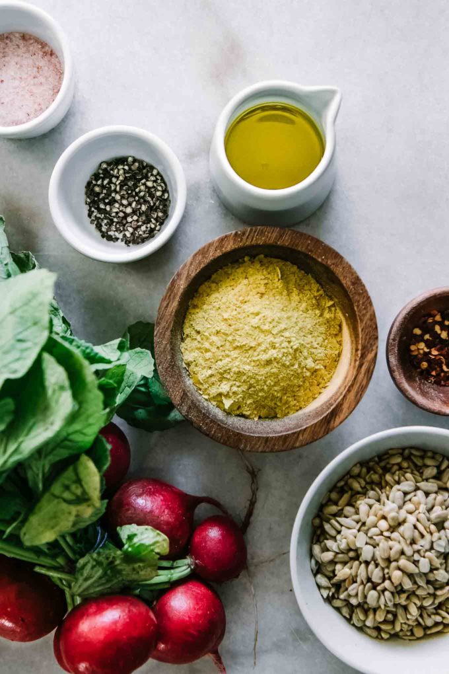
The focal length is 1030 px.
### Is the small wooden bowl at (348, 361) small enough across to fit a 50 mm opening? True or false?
False

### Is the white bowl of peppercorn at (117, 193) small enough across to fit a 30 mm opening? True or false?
False

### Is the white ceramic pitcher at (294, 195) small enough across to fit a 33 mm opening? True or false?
False

